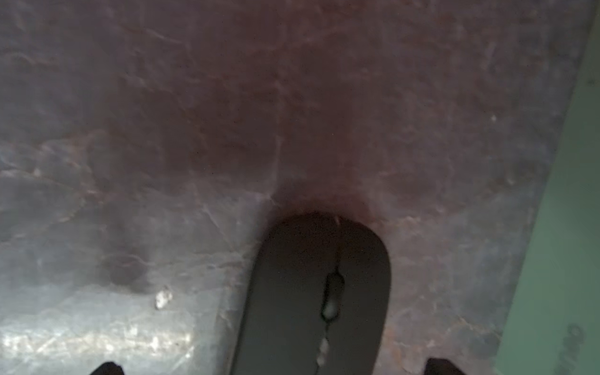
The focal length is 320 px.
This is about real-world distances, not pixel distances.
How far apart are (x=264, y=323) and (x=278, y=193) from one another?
0.046 metres

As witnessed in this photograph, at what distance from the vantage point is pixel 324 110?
0.391 ft

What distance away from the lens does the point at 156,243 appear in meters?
0.108

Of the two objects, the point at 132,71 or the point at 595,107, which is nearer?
the point at 132,71

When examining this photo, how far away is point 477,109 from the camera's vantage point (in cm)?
14.2

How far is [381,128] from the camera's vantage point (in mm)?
129

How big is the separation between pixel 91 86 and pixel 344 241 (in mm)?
97

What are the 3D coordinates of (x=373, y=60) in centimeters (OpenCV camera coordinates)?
(2.6, -4.3, 12.2)

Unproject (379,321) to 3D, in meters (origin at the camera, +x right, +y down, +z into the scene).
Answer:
(0.032, 0.052, 0.133)

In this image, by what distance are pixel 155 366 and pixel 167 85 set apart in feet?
0.321

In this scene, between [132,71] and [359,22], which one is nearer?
[132,71]

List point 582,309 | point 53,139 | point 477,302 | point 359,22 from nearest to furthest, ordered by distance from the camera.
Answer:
point 53,139 → point 359,22 → point 582,309 → point 477,302

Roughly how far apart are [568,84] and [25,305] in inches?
8.99

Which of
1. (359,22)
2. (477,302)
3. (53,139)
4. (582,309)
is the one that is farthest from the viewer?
(477,302)

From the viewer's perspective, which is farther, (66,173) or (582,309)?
(582,309)

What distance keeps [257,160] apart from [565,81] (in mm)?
139

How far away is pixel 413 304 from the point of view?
154mm

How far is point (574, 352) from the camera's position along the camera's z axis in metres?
0.144

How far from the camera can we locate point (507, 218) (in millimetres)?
160

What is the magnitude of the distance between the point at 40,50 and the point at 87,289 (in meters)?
0.072

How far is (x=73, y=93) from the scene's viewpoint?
0.299ft

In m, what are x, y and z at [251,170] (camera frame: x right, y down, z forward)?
(-0.018, -0.005, 0.115)

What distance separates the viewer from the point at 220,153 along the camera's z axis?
0.110 metres
